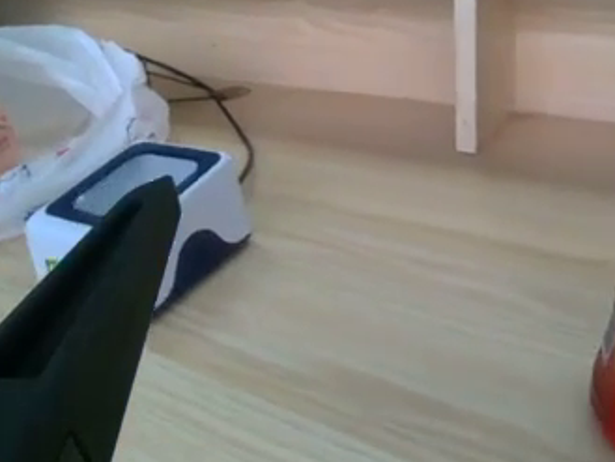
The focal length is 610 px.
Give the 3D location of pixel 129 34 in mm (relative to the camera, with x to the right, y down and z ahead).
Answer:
(-247, -274, 880)

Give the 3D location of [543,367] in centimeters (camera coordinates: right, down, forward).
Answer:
(12.0, 7.0, 30.4)

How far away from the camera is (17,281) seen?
0.461 meters

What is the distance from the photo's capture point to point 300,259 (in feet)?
1.400

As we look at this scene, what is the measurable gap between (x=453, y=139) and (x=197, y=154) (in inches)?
9.38

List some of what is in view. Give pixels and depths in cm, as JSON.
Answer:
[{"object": "white shopping bag", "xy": [60, 105], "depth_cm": 67.5}, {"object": "white barcode scanner", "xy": [202, 216], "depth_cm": 40.7}]

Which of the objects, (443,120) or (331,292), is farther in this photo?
(443,120)

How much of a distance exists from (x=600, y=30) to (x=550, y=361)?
0.316 m

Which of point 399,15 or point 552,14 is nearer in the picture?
point 552,14

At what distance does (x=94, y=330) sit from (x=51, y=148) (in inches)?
24.83

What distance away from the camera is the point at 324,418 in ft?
1.006

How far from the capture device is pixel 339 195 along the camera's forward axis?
1.616 feet

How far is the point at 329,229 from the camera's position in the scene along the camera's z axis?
17.85 inches

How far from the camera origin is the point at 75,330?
0.087 meters

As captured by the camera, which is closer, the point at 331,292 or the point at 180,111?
the point at 331,292

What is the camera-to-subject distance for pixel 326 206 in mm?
482

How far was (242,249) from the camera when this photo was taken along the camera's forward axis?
44.9 cm

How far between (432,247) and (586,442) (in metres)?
0.171
